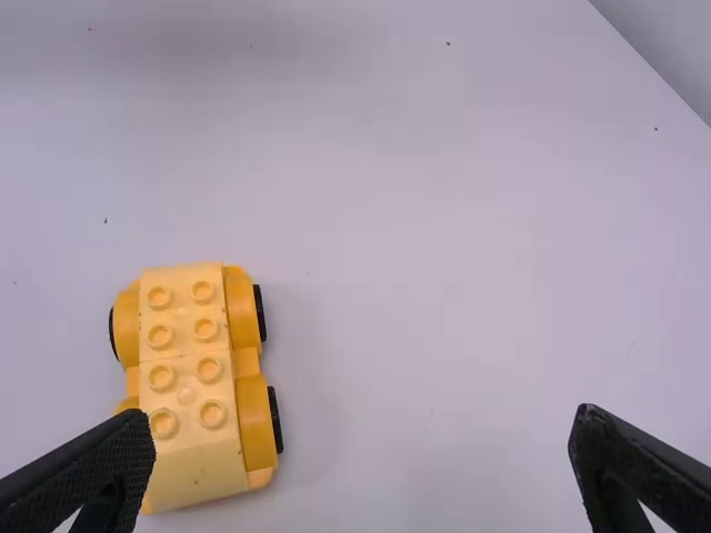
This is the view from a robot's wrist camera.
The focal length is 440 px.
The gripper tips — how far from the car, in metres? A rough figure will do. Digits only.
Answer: 0.08
